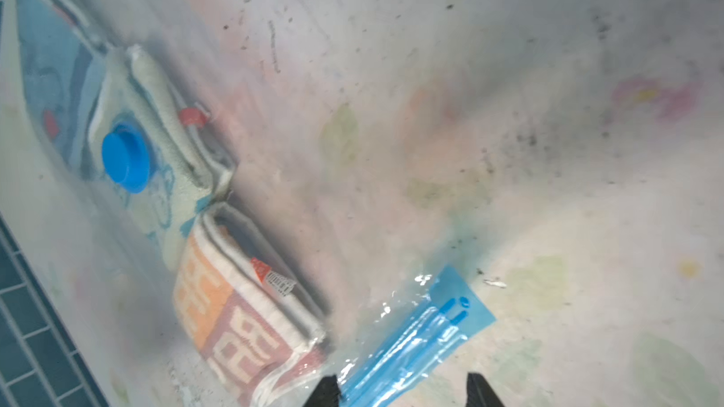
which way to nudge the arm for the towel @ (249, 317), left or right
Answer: left
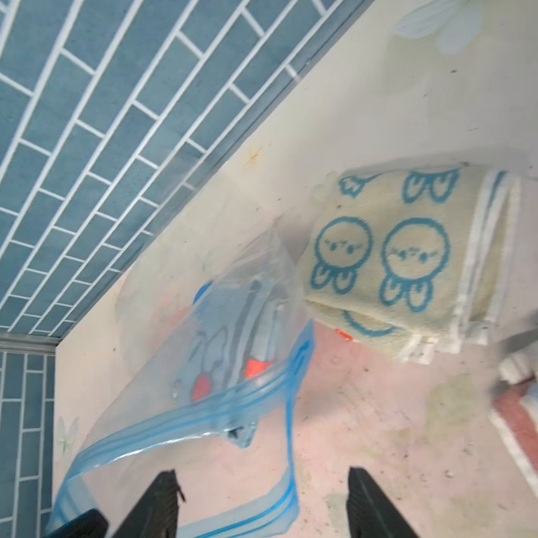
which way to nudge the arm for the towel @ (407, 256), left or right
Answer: right
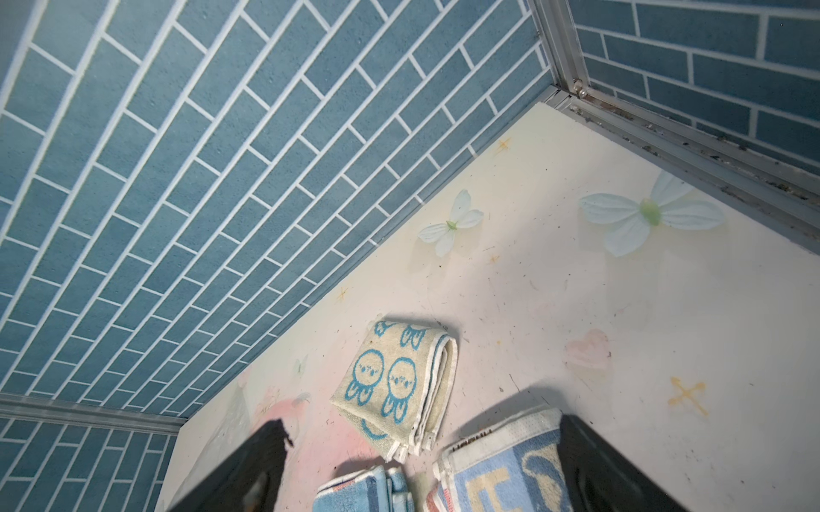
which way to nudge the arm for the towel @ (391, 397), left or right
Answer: left
